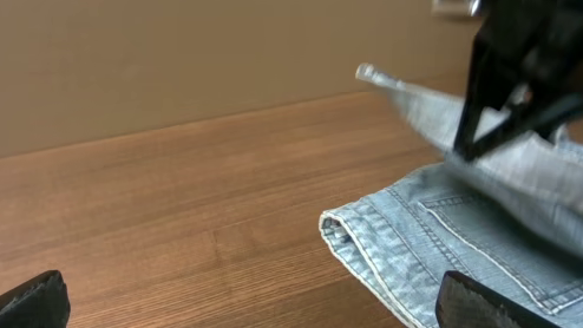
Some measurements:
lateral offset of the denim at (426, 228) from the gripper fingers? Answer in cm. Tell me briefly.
Maybe 16.3 cm to the right.
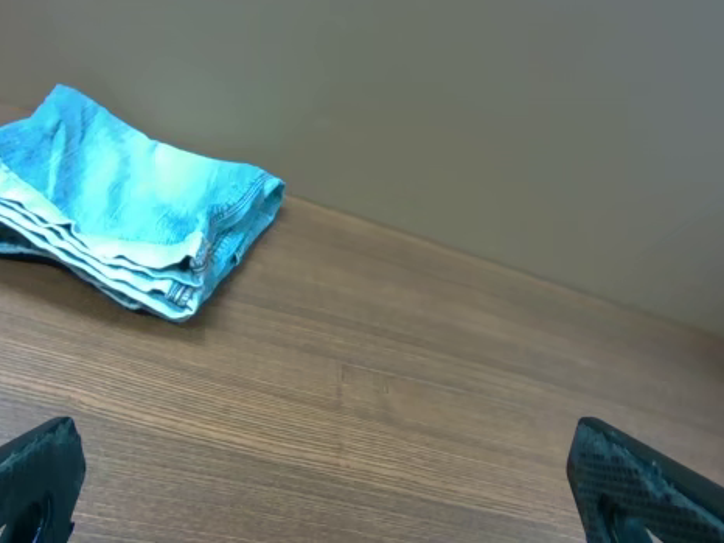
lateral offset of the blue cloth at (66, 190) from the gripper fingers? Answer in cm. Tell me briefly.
Maybe 20.8 cm to the left.
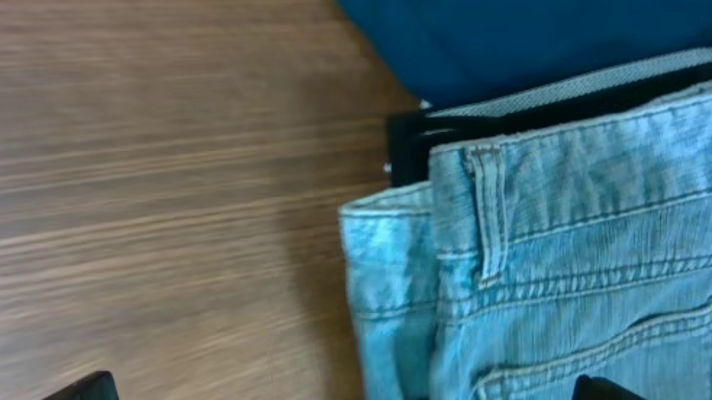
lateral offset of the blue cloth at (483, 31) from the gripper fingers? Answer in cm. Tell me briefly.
Maybe 5.3 cm to the right.
